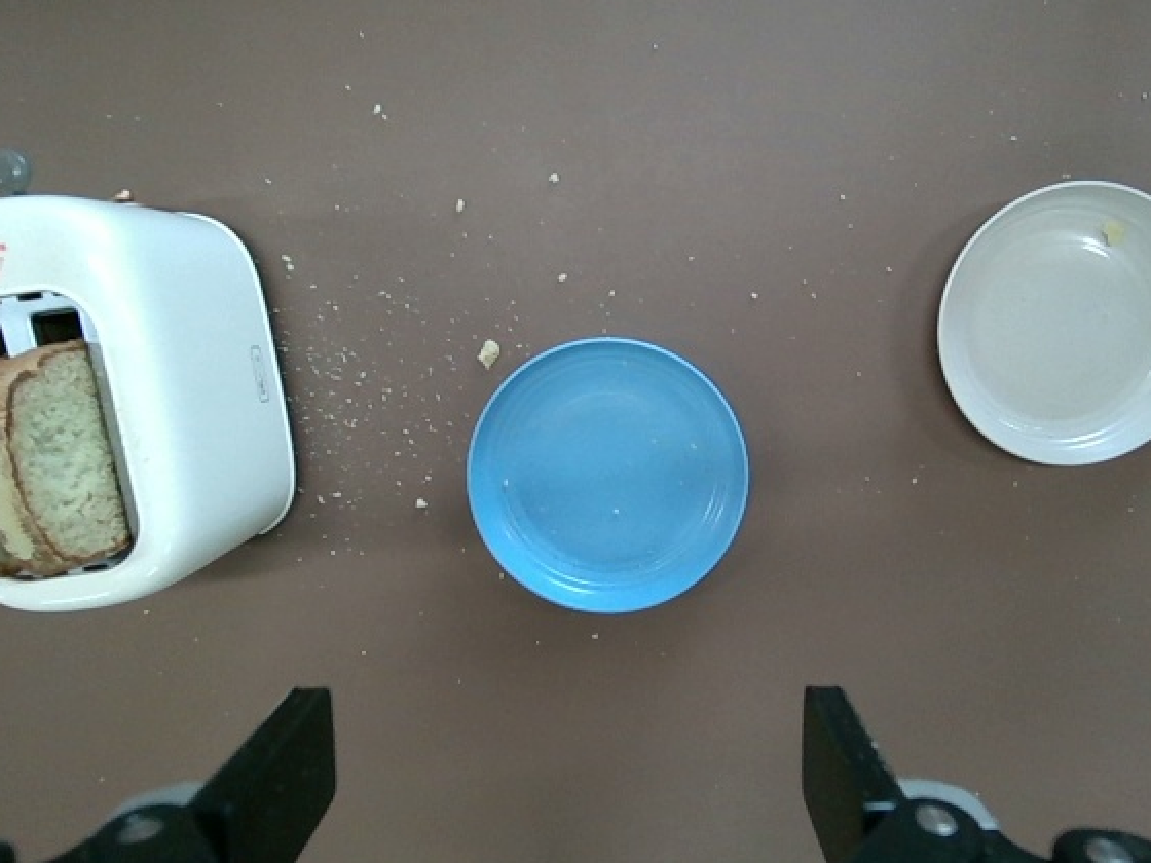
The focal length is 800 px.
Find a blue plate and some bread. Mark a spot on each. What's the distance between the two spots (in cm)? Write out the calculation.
Blue plate: pixel (607, 455), depth ≈ 57.7 cm
Bread: pixel (42, 465), depth ≈ 37.5 cm
Difference in the image plane ≈ 26.5 cm
Depth difference = 57.7 - 37.5 = 20.2 cm
Total distance = √(difference in the image plane² + depth difference²) = √(26.5² + 20.2²) = 33.3 cm
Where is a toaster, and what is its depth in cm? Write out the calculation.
Pixel: (159, 290)
Edge pixels: (102, 201), (147, 595)
Size in the image = √((147 - 102)² + (595 - 201)²) = 397 px
Physical size ≈ 21.3 cm
Depth = focal length × physical size / size in the image = 800 × 21.3 / 397 = 42.9 cm
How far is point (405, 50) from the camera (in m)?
0.545
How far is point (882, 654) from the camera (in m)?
0.605
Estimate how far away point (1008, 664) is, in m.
0.607
